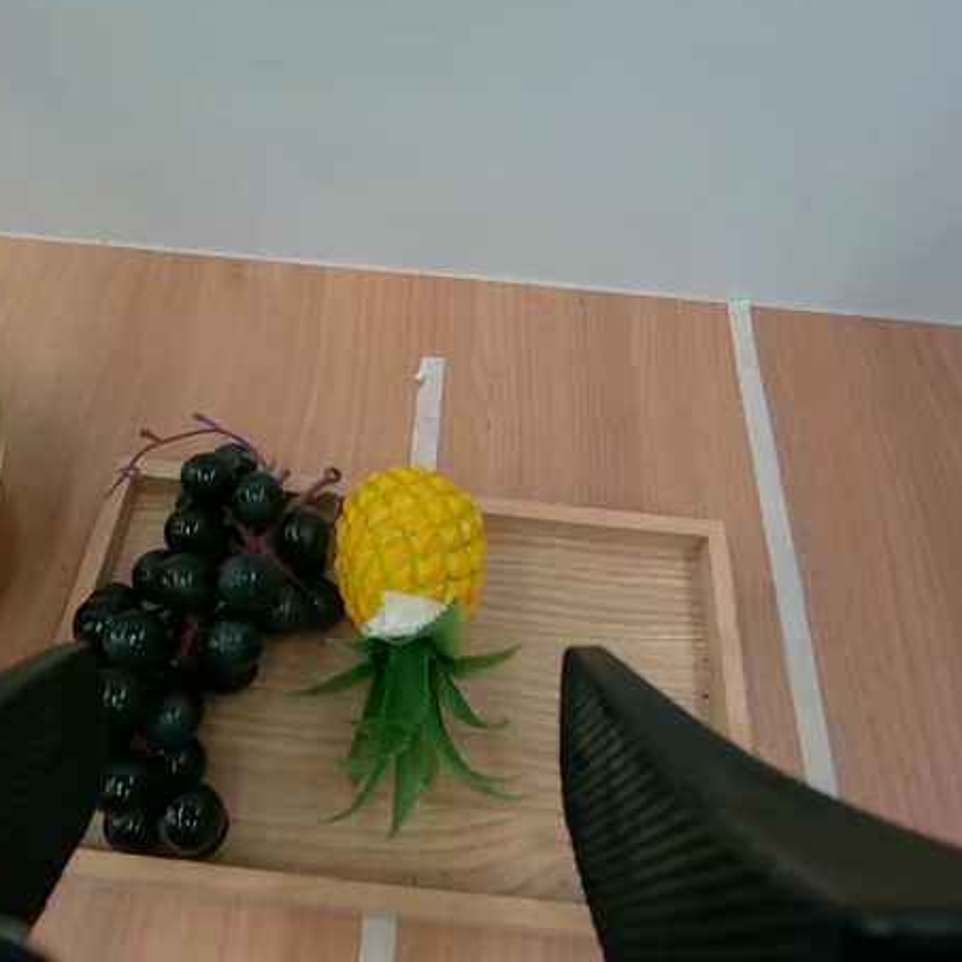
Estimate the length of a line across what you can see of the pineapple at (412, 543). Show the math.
True size ≈ 5.6 cm
Opposite edges: (335, 550), (486, 538)
Size in pixels = √((486 - 335)² + (550 - 538)²) = 151 px
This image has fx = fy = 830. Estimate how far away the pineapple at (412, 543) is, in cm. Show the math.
Distance from the camera = focal length × true size / size in pixels = 830 × 5.6 / 151 = 30.8 cm
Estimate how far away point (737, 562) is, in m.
0.368
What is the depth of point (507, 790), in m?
0.303
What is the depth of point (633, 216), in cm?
41.1
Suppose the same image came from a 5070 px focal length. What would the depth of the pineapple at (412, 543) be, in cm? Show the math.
Distance from the camera = focal length × true size / size in pixels = 5070 × 5.6 / 151 = 188.0 cm
